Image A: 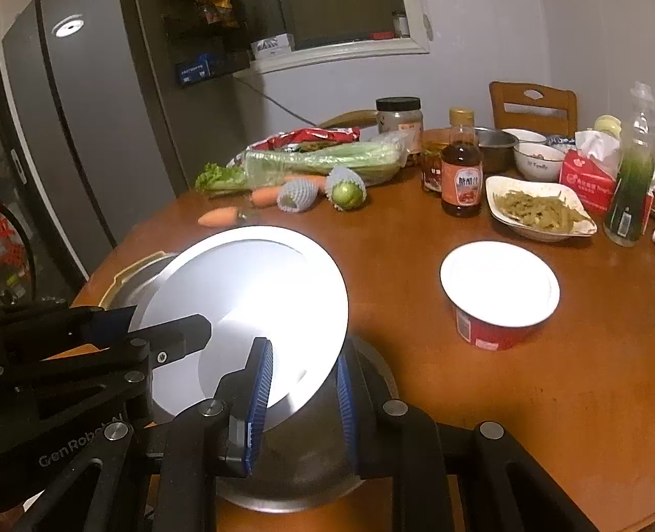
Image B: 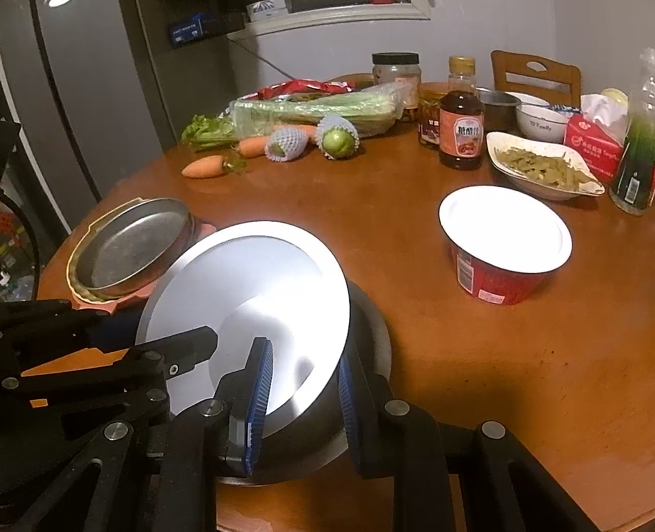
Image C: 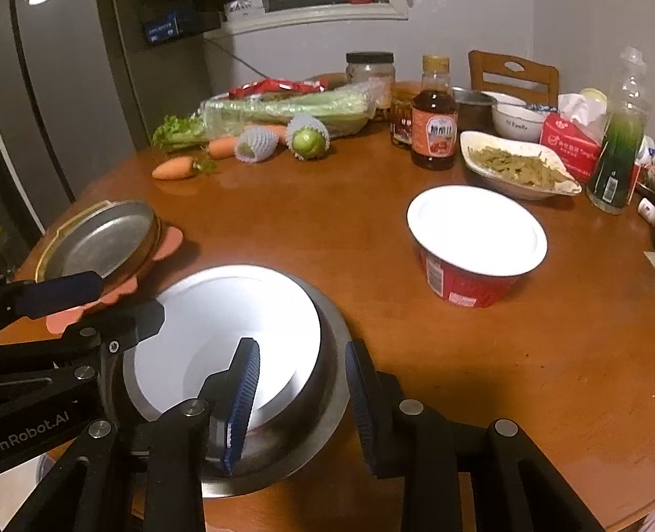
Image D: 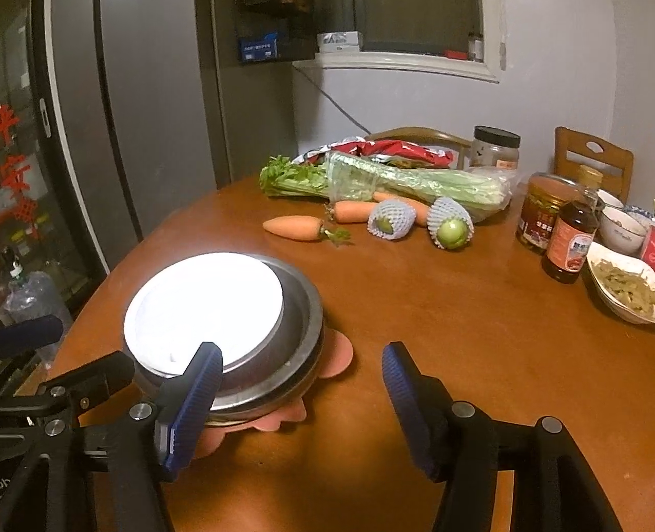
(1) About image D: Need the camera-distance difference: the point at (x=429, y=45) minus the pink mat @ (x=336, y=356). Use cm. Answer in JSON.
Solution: {"answer_cm": 84.7}
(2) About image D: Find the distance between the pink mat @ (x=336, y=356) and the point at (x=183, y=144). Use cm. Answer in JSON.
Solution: {"answer_cm": 89.6}
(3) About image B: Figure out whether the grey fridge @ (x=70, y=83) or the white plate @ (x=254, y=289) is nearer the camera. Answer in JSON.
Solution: {"answer": "white plate"}
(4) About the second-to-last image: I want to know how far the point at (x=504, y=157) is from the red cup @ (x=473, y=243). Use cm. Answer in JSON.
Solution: {"answer_cm": 21.7}
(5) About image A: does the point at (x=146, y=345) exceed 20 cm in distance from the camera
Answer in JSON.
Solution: {"answer": false}
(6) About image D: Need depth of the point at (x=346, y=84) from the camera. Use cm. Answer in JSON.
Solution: {"answer_cm": 124.2}
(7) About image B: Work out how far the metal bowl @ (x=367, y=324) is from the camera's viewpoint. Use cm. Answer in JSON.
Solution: {"answer_cm": 16.9}
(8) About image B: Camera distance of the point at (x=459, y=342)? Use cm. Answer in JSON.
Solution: {"answer_cm": 20.3}
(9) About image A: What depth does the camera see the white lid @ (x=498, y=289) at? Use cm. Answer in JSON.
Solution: {"answer_cm": 25.6}
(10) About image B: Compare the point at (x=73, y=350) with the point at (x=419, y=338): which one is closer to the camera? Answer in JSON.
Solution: {"answer": "point at (x=73, y=350)"}
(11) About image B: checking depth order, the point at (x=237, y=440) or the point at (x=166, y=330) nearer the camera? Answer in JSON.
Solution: {"answer": "point at (x=237, y=440)"}
